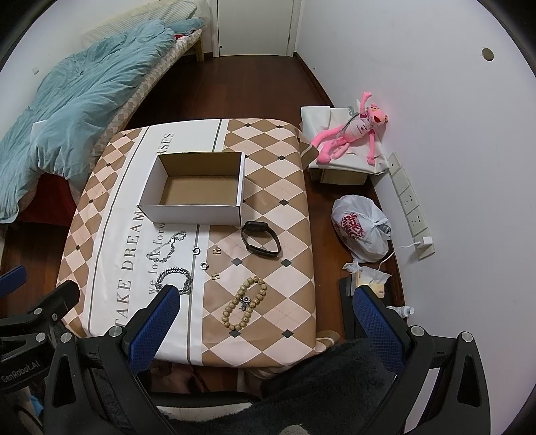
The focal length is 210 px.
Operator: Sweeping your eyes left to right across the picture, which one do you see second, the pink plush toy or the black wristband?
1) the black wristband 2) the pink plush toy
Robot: 2
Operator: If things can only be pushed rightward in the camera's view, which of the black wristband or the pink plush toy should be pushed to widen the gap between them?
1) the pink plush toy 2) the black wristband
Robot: 1
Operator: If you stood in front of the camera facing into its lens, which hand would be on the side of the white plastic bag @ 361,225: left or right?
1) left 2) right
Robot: 1
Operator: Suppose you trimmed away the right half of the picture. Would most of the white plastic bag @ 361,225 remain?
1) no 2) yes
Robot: 1
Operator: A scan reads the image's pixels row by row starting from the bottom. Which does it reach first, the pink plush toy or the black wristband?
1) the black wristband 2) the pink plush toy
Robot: 1
